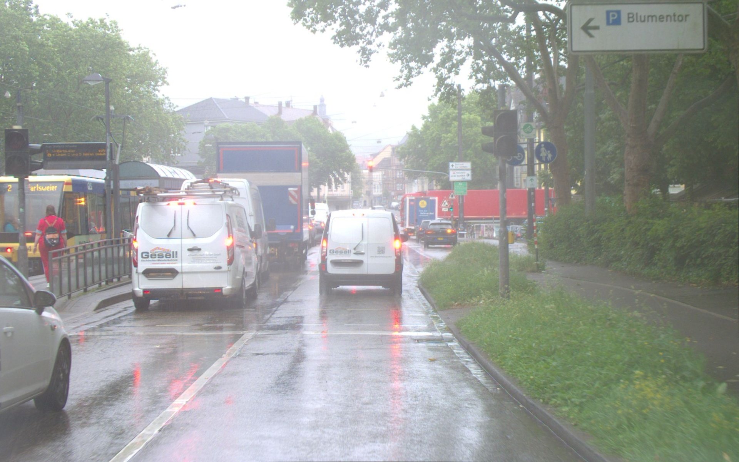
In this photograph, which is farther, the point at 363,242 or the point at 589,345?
the point at 363,242

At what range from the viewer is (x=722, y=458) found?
734cm

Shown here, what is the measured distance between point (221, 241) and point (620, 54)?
8438 millimetres

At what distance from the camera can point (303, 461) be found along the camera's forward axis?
128 ft

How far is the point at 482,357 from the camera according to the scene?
15.7 m

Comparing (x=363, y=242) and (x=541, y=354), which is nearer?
(x=541, y=354)

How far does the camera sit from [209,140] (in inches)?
1545

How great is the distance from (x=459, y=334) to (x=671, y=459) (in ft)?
37.8

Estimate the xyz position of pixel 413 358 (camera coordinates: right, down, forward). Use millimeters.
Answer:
(953, 2672, 26915)

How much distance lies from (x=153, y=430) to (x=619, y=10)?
10802 millimetres

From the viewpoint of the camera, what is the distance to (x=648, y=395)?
387 inches

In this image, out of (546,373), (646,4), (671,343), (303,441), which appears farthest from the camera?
(303,441)

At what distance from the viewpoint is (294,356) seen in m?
39.2

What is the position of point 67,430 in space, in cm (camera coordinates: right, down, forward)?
(-238, 160, 1044)

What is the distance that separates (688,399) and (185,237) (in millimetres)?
14076

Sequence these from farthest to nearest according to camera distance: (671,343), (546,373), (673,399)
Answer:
1. (546,373)
2. (671,343)
3. (673,399)

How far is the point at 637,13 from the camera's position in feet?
56.9

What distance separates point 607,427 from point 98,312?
51.5 feet

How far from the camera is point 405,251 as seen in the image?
26.9 m

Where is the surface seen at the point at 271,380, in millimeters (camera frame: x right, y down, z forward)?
(-2827, 4551, 39120)

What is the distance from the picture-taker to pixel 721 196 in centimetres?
1747

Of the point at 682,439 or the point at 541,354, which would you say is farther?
the point at 541,354

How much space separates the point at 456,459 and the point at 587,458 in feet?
2.94
